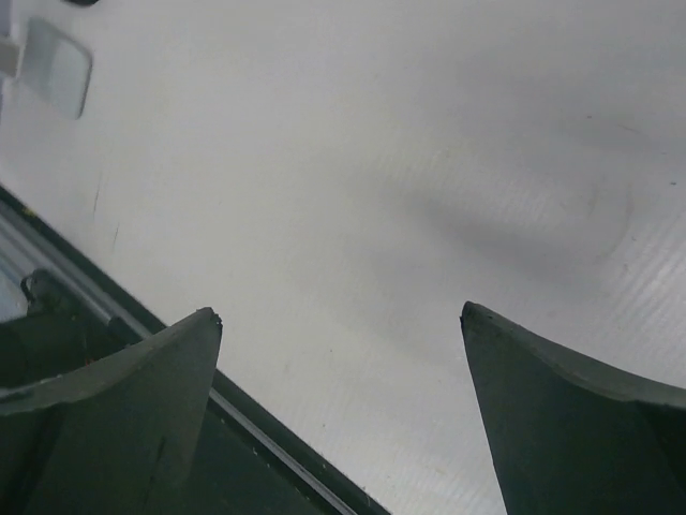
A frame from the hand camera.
camera-to-point at [19, 124] distance (inches) = 18
camera-to-point at [384, 197] distance (inches) = 10
camera-to-point at [278, 143] distance (inches) = 12
camera-to-point at [606, 54] distance (inches) = 8
camera-to-point at [639, 383] distance (inches) = 3
camera-to-point at [170, 141] distance (inches) = 14
